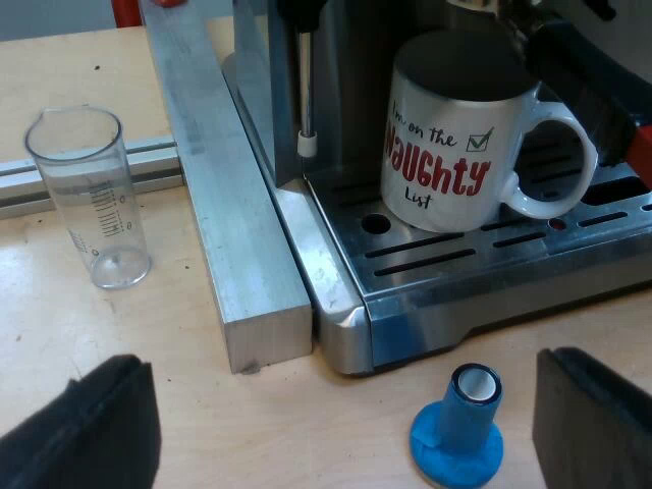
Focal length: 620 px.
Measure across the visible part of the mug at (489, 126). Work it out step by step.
Real size ≈ 10.9 cm
Opposite edges: (489, 34), (489, 219)
Size in pixels = 219 − 34 = 185 px
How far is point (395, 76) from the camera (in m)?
0.341
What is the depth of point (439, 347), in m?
0.378
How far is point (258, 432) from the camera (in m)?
0.355
